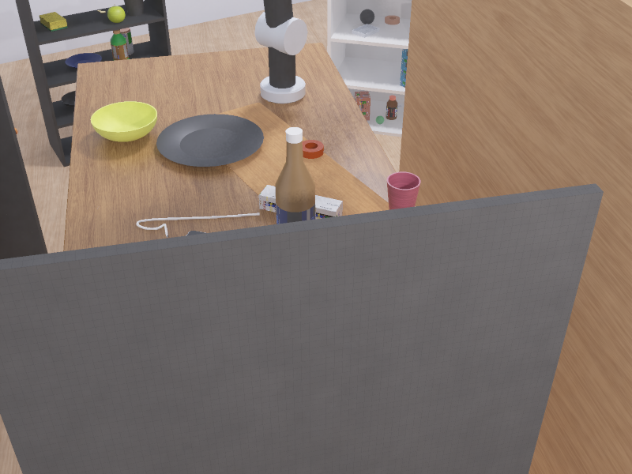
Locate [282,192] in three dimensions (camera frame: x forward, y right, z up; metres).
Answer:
(1.415, -0.062, 0.083)

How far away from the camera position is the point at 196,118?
2.017 metres

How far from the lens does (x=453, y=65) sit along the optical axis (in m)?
2.184

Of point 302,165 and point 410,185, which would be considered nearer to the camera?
point 302,165

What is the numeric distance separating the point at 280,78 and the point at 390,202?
0.634 metres

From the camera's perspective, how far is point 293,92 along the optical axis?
6.895ft

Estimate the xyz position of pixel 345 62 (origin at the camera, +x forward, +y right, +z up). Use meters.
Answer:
(3.624, 0.141, 0.827)

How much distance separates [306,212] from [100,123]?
799 mm

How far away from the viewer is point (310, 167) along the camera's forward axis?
184.2cm

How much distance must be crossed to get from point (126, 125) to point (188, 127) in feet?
0.550

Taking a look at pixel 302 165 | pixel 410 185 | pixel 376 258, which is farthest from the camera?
pixel 410 185

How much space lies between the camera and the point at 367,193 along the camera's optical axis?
175.0cm

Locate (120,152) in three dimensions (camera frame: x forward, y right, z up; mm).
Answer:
(1902, -487, 210)

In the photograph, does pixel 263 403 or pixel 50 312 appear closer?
pixel 50 312

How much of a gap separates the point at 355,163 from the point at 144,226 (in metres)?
0.532

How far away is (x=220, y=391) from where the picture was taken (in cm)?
103.4

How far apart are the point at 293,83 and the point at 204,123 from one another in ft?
0.954

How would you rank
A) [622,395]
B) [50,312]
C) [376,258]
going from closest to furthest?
[50,312]
[376,258]
[622,395]

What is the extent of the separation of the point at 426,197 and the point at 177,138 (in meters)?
0.962

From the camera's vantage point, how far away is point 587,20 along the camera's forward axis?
1.477 m

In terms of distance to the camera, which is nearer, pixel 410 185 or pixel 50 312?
pixel 50 312

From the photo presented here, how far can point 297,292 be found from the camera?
0.959 m

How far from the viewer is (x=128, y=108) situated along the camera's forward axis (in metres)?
2.018
